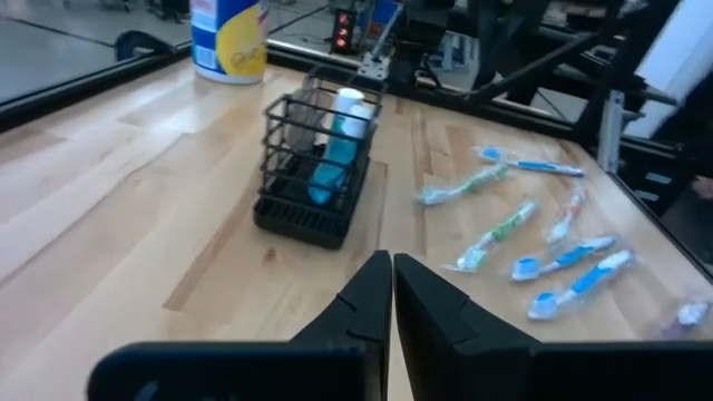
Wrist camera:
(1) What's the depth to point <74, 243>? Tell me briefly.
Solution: Point <74, 243> is at a depth of 23 cm.
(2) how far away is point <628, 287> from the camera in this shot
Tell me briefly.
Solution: Relative to the camera, point <628, 287> sits at a depth of 31 cm.
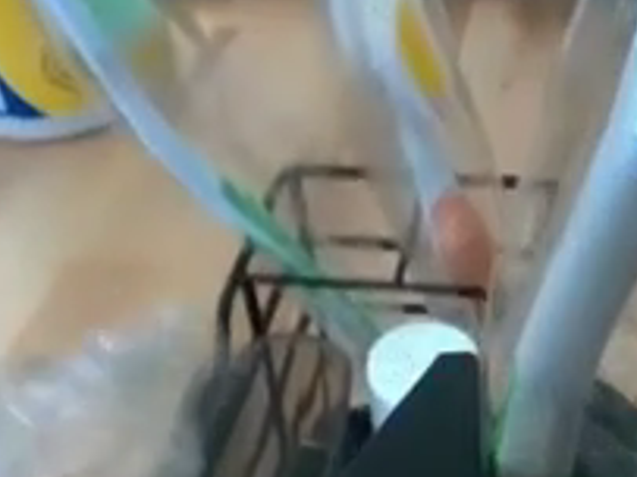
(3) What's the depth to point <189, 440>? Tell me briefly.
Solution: Point <189, 440> is at a depth of 31 cm.
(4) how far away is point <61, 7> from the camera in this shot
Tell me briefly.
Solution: Relative to the camera, point <61, 7> sits at a depth of 18 cm.
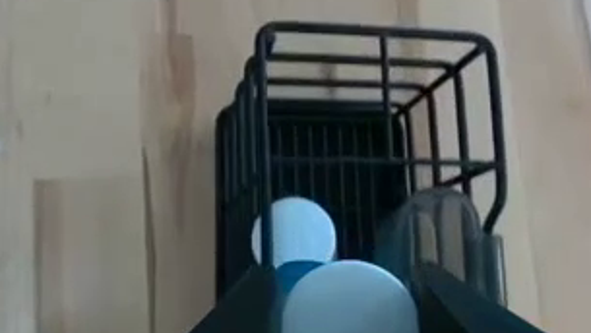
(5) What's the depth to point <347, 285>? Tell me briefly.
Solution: Point <347, 285> is at a depth of 10 cm.
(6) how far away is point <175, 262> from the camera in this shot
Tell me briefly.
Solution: Relative to the camera, point <175, 262> sits at a depth of 26 cm.
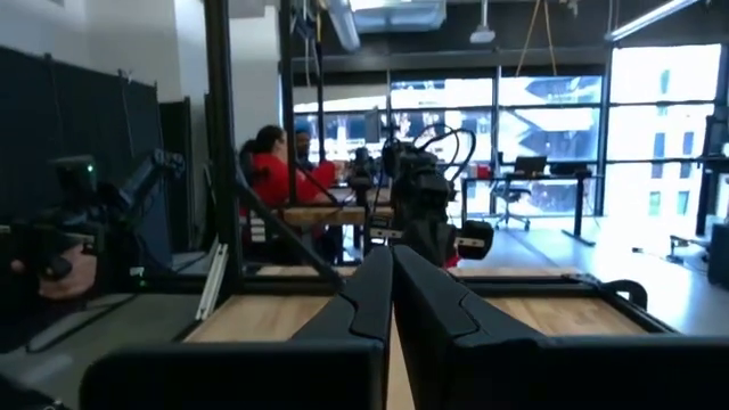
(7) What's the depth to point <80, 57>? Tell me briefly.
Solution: Point <80, 57> is at a depth of 346 cm.
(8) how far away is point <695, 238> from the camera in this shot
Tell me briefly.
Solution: Relative to the camera, point <695, 238> sits at a depth of 324 cm.
